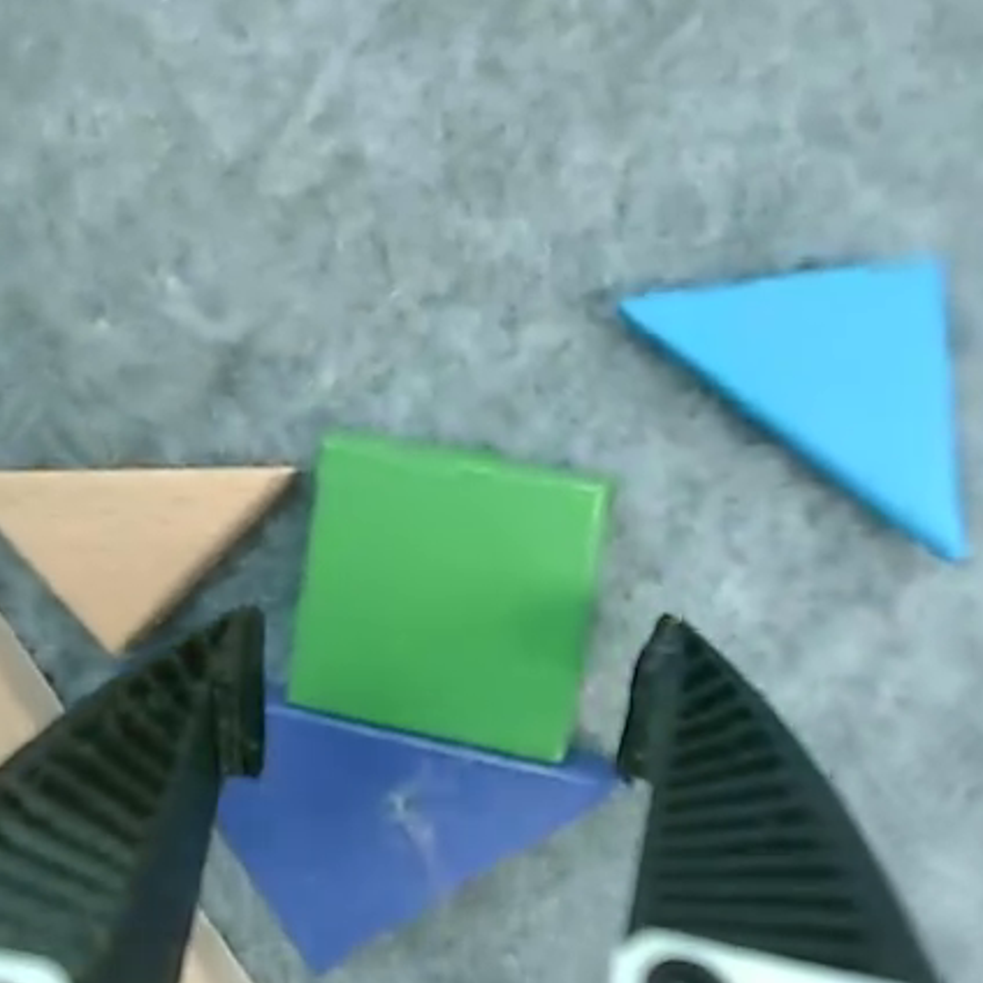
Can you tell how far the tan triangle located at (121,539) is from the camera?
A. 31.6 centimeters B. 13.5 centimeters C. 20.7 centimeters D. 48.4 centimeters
B
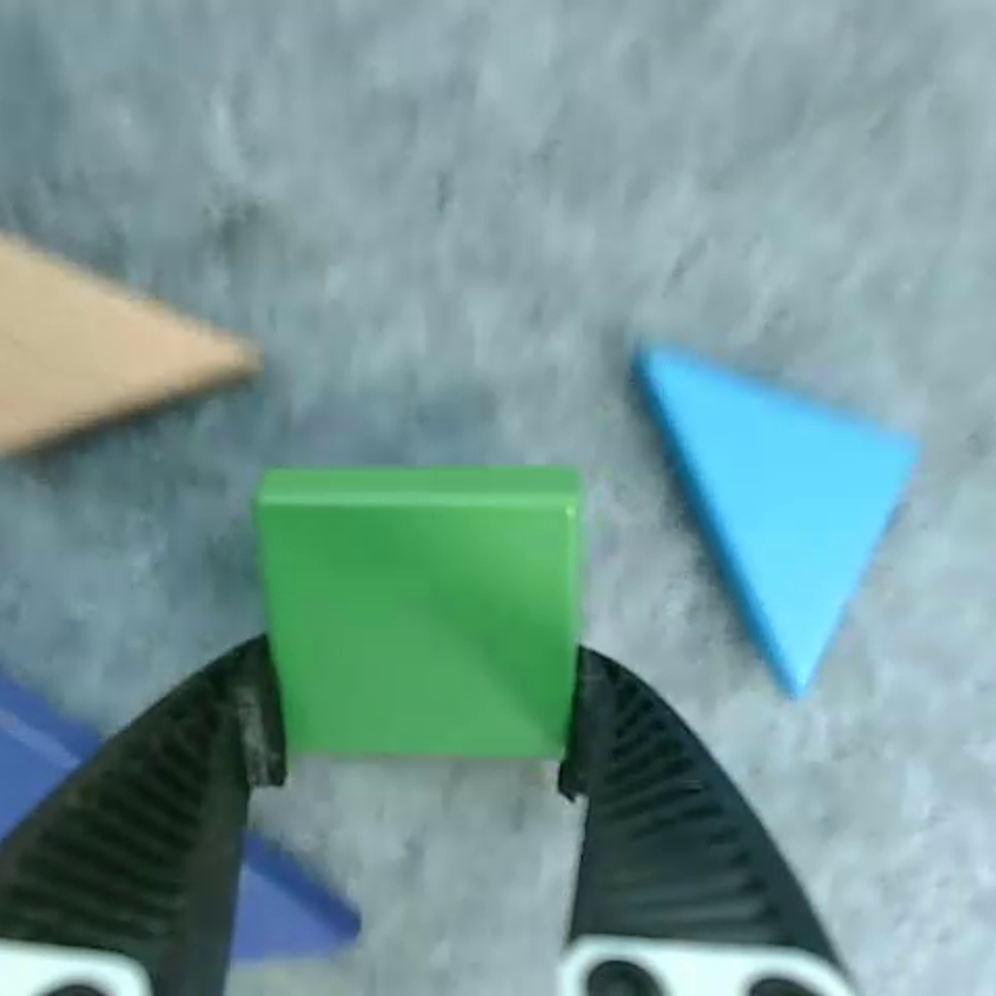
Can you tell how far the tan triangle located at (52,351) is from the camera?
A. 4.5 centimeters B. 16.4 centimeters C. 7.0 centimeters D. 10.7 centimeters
D
